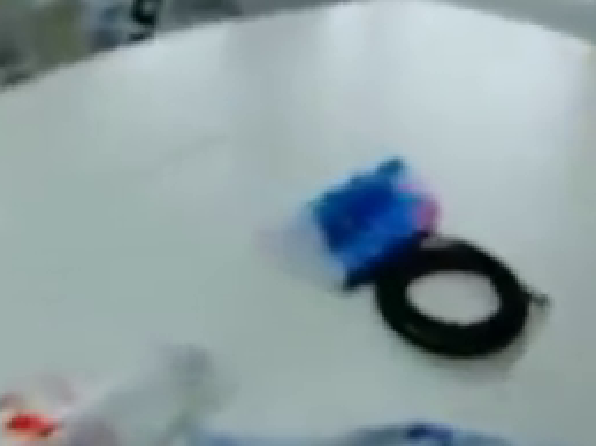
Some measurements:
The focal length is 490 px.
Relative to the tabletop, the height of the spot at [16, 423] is 5.3 centimetres.
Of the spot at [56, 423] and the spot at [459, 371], the spot at [56, 423] is higher.
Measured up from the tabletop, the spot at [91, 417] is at 4.2 centimetres.
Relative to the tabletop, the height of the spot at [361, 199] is 3.0 centimetres.
